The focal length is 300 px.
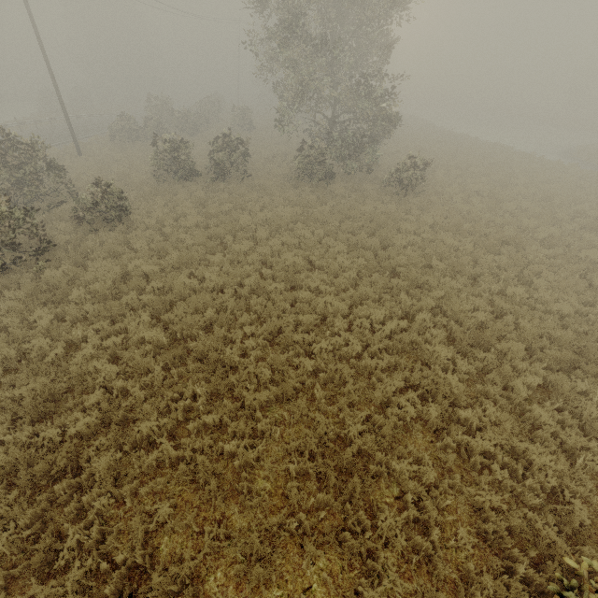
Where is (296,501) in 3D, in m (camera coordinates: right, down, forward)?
(-0.04, 3.45, 5.11)

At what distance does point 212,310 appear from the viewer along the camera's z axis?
901 cm

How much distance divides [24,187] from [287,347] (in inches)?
623

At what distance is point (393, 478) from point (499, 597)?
6.54ft

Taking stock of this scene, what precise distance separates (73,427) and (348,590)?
5.94 metres

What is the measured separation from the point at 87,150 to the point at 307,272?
25573mm

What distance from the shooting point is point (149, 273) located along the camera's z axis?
10562 mm

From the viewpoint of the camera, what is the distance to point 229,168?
59.5 feet

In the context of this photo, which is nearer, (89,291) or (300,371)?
(300,371)

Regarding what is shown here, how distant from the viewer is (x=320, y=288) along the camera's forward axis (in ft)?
33.1

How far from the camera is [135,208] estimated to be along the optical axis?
15781 millimetres

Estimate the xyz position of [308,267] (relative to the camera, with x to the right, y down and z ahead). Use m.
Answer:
(0.38, -1.22, 11.62)

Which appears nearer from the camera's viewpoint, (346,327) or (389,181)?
(346,327)

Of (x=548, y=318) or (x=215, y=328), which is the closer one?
(x=215, y=328)

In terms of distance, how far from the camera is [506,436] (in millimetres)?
6078

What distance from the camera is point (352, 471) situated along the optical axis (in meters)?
5.88

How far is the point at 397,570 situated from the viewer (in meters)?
4.73

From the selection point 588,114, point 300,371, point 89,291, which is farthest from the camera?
point 588,114

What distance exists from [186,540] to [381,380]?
5.07 m

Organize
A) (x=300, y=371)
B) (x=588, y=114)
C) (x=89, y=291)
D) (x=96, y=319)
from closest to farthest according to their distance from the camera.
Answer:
1. (x=300, y=371)
2. (x=96, y=319)
3. (x=89, y=291)
4. (x=588, y=114)

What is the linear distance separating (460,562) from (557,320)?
788 centimetres

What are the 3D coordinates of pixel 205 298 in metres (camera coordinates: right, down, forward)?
(-2.90, -0.01, 9.24)

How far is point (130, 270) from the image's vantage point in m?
10.9
